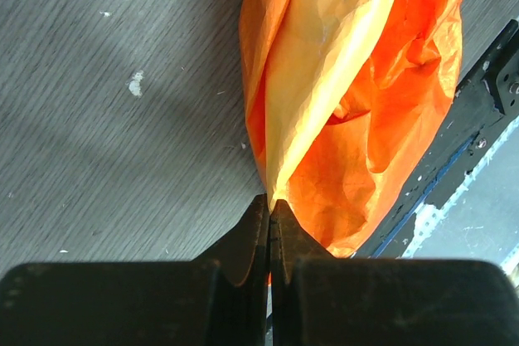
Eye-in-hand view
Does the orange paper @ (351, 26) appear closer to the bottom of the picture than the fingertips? no
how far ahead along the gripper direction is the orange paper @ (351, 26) 0.5 in
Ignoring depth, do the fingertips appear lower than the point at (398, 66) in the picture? yes
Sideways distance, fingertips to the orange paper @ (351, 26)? 1.0 in to the right
